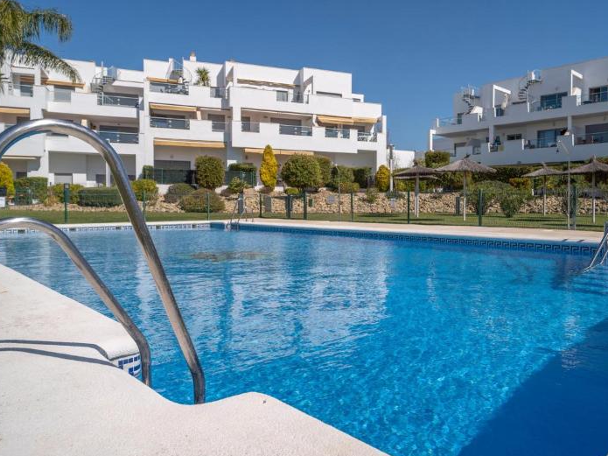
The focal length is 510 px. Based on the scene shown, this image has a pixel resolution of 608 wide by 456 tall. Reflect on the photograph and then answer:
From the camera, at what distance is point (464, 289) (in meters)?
8.17

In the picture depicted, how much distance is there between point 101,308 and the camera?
717 cm

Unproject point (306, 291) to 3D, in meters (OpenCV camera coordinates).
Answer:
(0.05, 1.03, 8.19)

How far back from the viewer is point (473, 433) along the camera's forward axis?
136 inches

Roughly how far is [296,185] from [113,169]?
1345 inches

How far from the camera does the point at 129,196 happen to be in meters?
2.16

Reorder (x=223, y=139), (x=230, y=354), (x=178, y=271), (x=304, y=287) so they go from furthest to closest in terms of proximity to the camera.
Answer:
(x=223, y=139)
(x=178, y=271)
(x=304, y=287)
(x=230, y=354)

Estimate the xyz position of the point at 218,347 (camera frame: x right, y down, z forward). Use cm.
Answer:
(-89, 126, 541)

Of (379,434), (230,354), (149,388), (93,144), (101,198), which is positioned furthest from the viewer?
(101,198)

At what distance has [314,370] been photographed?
15.3ft

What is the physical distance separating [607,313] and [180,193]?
92.7ft

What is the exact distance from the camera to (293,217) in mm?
26916

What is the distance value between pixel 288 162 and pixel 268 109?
295 inches

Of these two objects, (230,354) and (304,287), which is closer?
(230,354)

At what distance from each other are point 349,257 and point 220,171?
23.8 metres

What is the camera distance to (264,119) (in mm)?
42899

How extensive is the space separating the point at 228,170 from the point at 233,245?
23.0 meters

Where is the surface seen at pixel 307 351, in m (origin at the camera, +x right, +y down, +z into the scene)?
(0.04, 1.26, 5.20)

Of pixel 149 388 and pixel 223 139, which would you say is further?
pixel 223 139

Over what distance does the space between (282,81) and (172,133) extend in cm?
1293

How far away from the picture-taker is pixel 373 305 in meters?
7.17

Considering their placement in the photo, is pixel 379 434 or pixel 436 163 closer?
pixel 379 434

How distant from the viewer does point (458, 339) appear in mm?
5481
